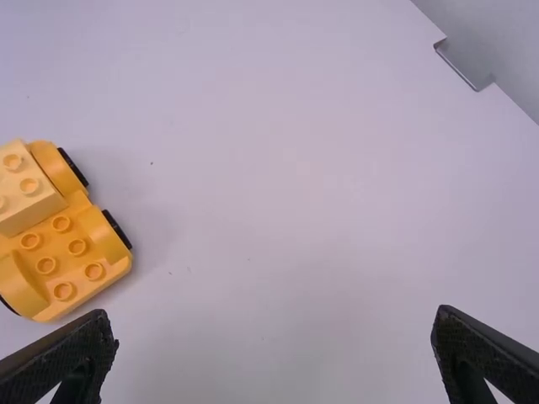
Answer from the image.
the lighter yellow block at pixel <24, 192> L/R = Left
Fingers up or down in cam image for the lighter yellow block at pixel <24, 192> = Up
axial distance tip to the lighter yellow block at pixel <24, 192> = 7.2 centimetres
